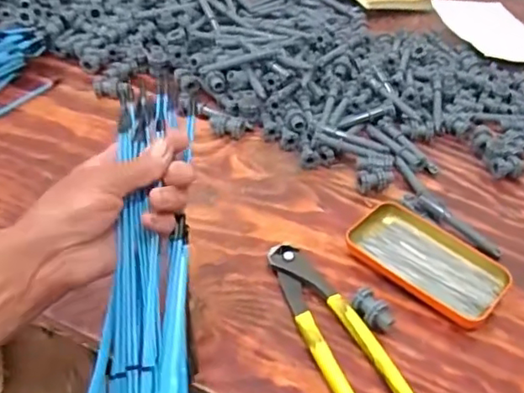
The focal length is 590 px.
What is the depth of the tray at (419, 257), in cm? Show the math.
Endpoints: (362, 218), (497, 305)
Physical span ≈ 14.9 cm
Span in the image = sqrt((497 - 362)^2 + (305 - 218)^2) = 161 px
Distance = focal length * physical span / span in the image = 590 * 14.9 / 161 = 54.6 cm
